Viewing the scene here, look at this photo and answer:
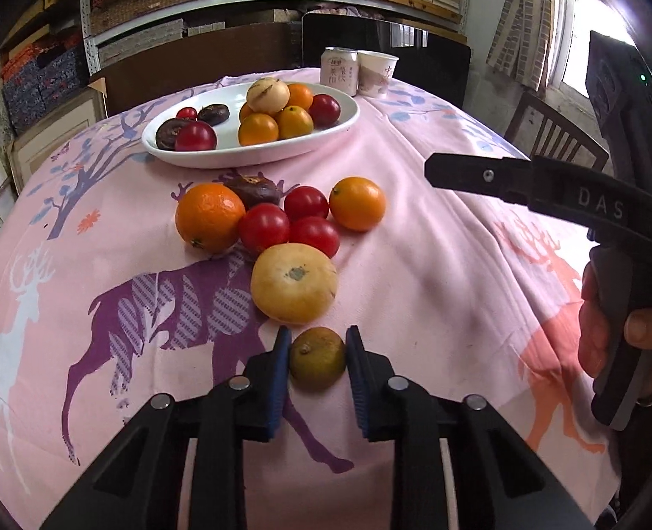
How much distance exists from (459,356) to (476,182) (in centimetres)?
9.2

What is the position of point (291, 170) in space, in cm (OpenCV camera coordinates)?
(-3.0, -8.4, 21.9)

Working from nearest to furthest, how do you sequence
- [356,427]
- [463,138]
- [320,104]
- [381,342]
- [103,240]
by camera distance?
[356,427], [381,342], [103,240], [320,104], [463,138]

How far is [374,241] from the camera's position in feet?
0.574

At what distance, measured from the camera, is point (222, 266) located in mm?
153

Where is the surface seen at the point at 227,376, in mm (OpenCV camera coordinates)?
(-48, 55, 114)

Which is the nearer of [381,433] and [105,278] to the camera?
[381,433]

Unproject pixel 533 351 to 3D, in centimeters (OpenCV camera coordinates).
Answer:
(13.9, 5.6, 12.6)

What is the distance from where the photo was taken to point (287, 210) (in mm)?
164

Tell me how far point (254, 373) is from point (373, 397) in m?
0.042

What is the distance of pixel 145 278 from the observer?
14.4 centimetres

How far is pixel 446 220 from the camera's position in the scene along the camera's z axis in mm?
195

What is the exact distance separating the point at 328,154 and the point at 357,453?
0.797ft

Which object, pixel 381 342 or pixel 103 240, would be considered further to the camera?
pixel 103 240

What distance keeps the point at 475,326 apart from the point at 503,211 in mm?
141

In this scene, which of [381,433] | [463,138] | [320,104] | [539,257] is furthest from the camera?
[463,138]

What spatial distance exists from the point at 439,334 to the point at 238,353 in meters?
0.110

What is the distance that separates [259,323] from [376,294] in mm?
69

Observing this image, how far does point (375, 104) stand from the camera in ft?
1.159

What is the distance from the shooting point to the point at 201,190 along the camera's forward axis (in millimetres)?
134

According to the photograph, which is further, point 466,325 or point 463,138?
point 463,138

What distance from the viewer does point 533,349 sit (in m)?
0.126

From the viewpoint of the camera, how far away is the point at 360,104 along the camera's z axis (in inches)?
13.83
